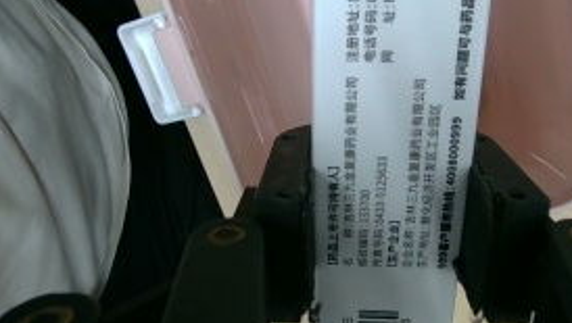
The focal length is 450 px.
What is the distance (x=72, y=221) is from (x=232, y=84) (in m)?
0.221

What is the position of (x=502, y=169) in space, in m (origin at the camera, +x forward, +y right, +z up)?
(0.080, 0.040, -0.002)

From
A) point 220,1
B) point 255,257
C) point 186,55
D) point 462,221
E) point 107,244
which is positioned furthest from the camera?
point 107,244

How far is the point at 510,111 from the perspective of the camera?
252 mm

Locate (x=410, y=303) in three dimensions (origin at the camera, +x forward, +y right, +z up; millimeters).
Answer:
(95, 26, -30)

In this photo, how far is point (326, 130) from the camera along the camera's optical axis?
8.5 cm

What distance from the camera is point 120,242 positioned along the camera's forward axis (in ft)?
1.409

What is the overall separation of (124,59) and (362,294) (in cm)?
36.1

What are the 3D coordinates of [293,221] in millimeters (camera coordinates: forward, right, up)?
(76, 1, -10)

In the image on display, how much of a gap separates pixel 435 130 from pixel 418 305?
3.8 cm

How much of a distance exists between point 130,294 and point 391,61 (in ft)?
1.389

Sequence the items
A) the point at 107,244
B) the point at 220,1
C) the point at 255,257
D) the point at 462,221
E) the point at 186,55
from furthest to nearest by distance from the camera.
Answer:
the point at 107,244 → the point at 220,1 → the point at 186,55 → the point at 462,221 → the point at 255,257

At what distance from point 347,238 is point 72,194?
0.324m

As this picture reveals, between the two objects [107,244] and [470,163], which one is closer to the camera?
[470,163]

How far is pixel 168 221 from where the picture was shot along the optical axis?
42.9 cm

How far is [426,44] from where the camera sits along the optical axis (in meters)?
0.077

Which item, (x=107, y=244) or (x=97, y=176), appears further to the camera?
(x=107, y=244)

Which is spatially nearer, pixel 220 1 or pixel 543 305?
pixel 543 305

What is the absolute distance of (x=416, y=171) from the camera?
0.085 m

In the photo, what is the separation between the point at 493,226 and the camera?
0.072m

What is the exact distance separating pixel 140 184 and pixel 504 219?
15.21 inches

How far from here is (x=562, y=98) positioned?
0.194 m

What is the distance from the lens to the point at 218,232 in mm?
74
